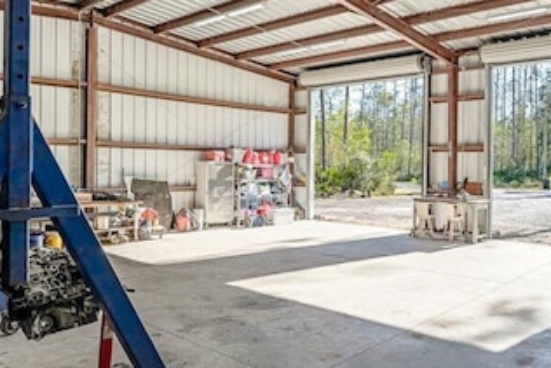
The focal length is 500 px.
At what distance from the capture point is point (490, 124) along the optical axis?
35.0 feet

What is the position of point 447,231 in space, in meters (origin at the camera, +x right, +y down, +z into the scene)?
(3.80, 1.03, 10.51)

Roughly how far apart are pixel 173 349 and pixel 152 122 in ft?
29.7

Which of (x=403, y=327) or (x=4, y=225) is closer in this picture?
(x=4, y=225)

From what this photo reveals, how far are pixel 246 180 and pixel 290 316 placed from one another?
8687 millimetres

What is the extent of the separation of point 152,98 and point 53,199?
1031 cm

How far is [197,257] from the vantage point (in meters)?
8.96

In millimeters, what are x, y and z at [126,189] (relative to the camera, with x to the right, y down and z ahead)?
(-3371, 94, 12193)

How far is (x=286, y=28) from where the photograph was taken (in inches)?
447

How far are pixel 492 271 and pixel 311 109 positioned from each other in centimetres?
911

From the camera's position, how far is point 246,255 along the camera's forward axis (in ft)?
29.6

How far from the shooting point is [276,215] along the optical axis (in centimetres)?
1419

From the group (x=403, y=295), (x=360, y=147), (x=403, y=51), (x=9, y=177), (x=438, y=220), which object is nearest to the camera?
(x=9, y=177)

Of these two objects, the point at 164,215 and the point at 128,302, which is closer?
the point at 128,302

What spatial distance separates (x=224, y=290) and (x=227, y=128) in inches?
322

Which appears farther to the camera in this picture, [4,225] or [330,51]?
[330,51]

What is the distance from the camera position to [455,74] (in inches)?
450

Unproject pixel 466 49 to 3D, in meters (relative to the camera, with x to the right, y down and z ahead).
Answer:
(4.64, -3.25, 11.31)

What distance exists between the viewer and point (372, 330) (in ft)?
15.4

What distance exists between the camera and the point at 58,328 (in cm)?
332

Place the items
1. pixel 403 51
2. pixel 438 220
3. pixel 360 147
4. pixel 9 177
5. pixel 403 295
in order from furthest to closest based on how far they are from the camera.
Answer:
pixel 360 147, pixel 403 51, pixel 438 220, pixel 403 295, pixel 9 177

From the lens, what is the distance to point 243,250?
9.65 meters

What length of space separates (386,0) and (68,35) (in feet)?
22.9
